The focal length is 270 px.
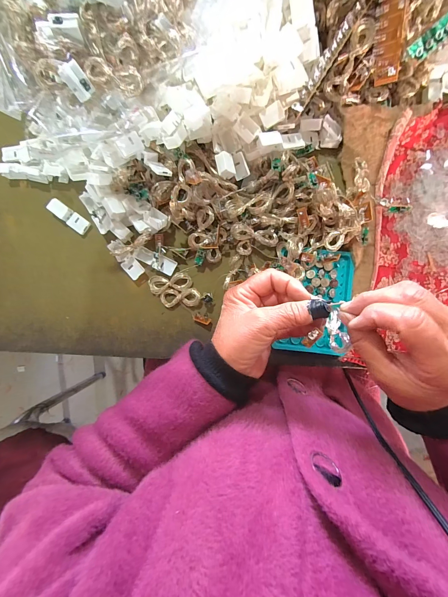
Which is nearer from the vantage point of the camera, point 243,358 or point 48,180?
point 243,358

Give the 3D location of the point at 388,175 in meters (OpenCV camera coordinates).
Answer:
(0.206, -0.154, 0.335)

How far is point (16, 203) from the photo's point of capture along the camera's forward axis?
34.8 cm

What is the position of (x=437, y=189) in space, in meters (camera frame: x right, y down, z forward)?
(0.265, -0.136, 0.333)

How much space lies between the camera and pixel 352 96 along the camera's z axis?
30.7cm

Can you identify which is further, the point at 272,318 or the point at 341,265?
the point at 341,265

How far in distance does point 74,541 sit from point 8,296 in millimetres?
295

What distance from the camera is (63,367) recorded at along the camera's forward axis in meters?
1.036

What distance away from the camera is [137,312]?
0.345 m

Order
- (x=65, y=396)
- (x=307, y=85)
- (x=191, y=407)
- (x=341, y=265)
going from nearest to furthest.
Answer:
(x=191, y=407)
(x=307, y=85)
(x=341, y=265)
(x=65, y=396)

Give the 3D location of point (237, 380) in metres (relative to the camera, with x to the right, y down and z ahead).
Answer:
(0.013, 0.082, 0.269)

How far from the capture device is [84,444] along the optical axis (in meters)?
0.262

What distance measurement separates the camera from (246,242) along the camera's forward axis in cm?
33.1

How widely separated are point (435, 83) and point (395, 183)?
5.23 inches

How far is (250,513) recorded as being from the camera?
0.189 metres

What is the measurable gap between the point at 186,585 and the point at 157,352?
0.232 m

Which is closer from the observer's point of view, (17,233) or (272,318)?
(272,318)

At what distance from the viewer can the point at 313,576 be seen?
15.8cm

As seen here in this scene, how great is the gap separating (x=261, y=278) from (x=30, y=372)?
114.1 centimetres

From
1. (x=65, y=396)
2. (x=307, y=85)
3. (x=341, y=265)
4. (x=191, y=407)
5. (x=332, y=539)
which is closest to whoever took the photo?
(x=332, y=539)

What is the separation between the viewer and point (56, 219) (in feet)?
1.130

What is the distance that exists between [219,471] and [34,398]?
111.7cm

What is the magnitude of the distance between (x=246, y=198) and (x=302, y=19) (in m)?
0.175
